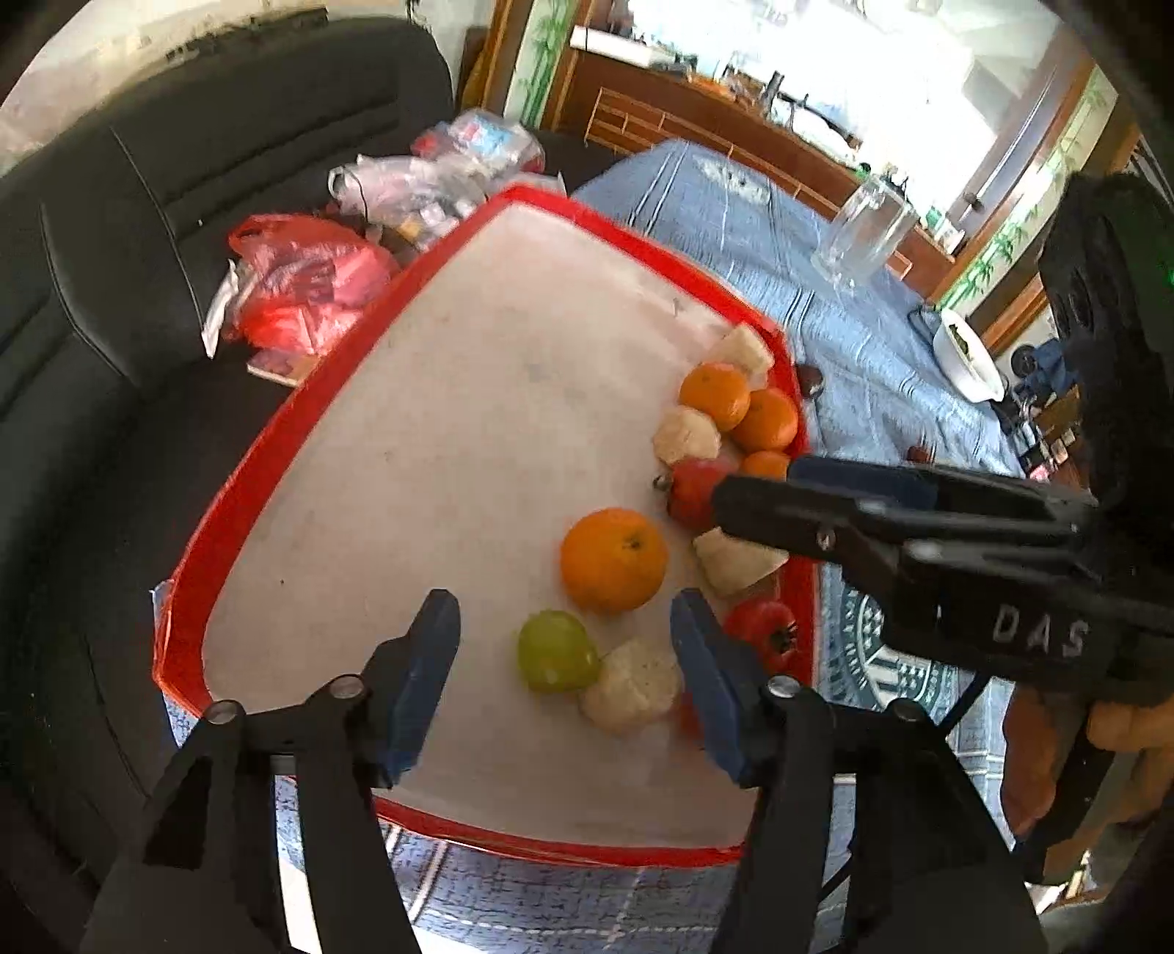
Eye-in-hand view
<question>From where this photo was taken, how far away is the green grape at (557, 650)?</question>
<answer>12.5 centimeters</answer>
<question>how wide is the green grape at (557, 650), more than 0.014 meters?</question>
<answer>yes</answer>
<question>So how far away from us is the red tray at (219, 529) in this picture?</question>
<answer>9.8 centimeters</answer>
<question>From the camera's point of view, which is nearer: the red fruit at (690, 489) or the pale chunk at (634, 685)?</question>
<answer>the pale chunk</answer>
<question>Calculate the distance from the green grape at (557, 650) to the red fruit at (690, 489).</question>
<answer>8.5 centimeters</answer>
